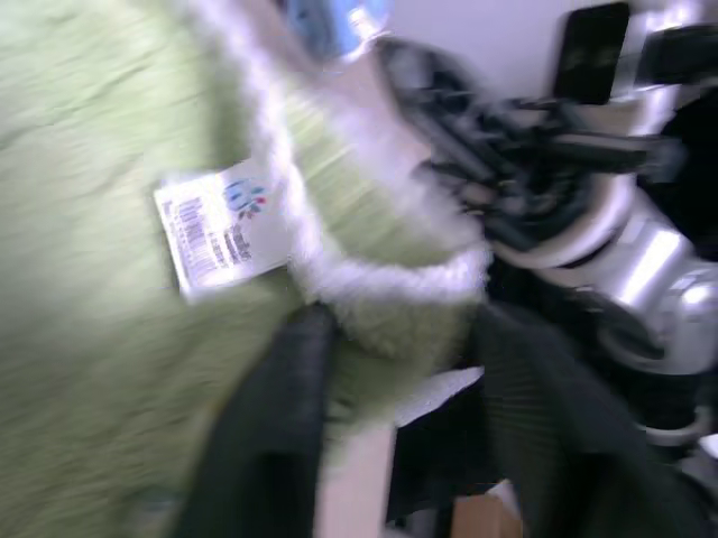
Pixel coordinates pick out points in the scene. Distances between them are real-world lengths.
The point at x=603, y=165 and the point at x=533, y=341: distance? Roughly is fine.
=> My estimate is 11 centimetres.
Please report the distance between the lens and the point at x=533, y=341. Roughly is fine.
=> 8 centimetres, roughly.
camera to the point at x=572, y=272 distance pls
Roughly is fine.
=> Maybe 21 centimetres.
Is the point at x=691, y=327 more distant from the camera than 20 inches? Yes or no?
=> no
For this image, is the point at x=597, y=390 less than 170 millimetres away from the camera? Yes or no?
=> yes
